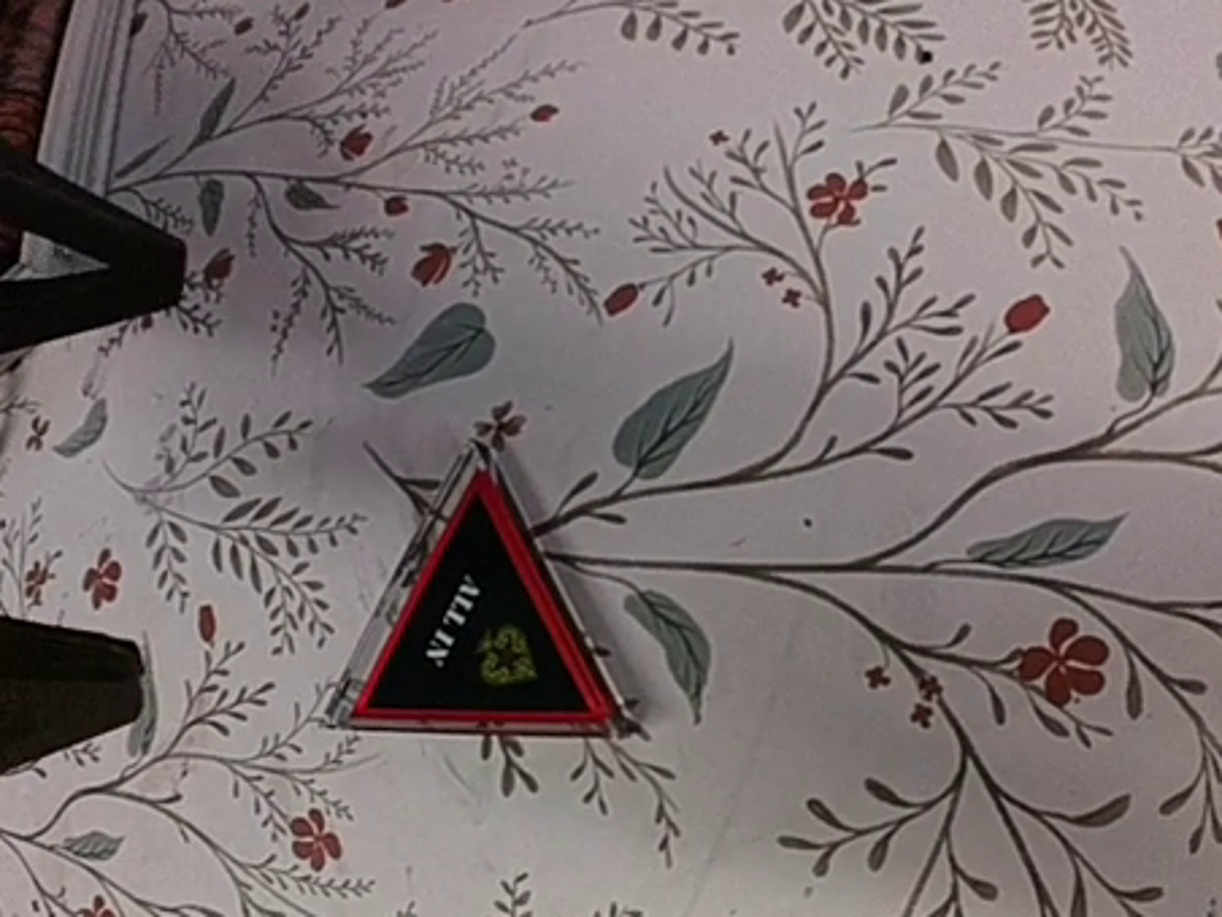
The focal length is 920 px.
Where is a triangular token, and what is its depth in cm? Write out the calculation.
Position in the image: (482, 653)
Edges: (480, 730), (489, 465)
Span in pixels = sqrt((489 - 480)**2 + (730 - 465)**2) = 265 px
Actual span ~ 5.5 cm
Distance = focal length * actual span / span in pixels = 920 * 5.5 / 265 = 19.1 cm
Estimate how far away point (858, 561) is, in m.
0.172
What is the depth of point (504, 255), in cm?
20.2
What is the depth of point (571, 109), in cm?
20.5
